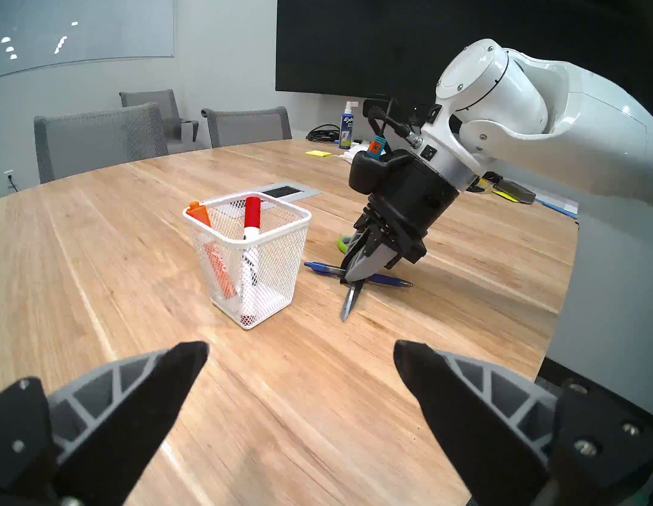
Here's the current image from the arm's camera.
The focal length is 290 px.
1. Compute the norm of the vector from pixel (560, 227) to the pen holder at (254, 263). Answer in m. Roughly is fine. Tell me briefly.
The estimated distance from the pen holder at (254, 263) to pixel (560, 227) is 0.77 meters.
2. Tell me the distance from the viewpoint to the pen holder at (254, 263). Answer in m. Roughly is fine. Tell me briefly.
The depth of the pen holder at (254, 263) is 0.24 meters.
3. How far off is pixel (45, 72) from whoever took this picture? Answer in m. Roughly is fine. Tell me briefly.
The range from the camera to pixel (45, 72) is 1.51 meters.
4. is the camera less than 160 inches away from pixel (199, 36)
Yes.
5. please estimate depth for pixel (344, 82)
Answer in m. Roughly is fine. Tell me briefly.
The camera sees pixel (344, 82) at a depth of 1.24 meters.
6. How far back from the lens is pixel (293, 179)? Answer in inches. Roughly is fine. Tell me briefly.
The depth of pixel (293, 179) is 31 inches.
